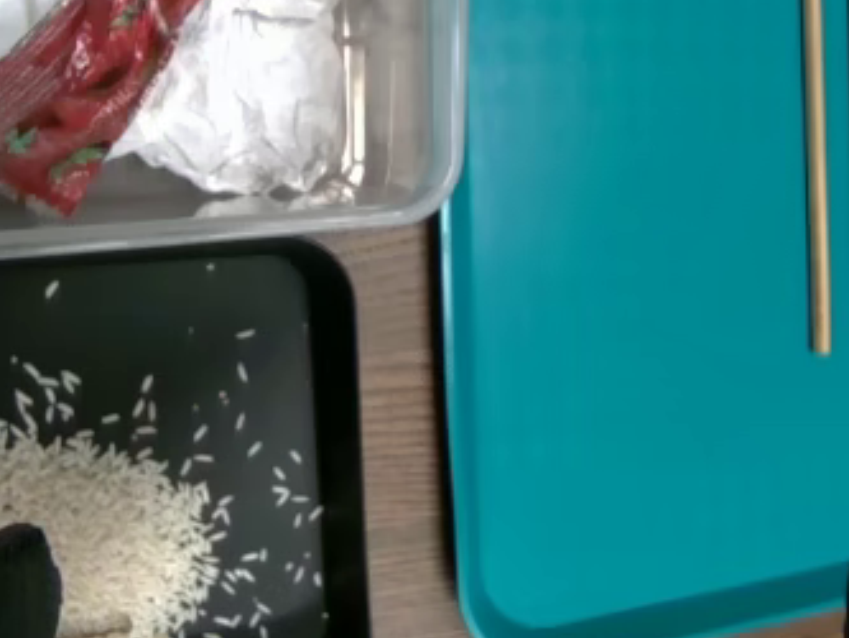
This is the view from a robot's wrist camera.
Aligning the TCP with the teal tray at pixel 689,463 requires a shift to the right.
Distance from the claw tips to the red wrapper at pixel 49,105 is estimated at 20 cm.
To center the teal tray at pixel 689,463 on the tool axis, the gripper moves 11 cm right and 18 cm down.
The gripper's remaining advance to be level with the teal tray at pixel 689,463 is 24 cm.
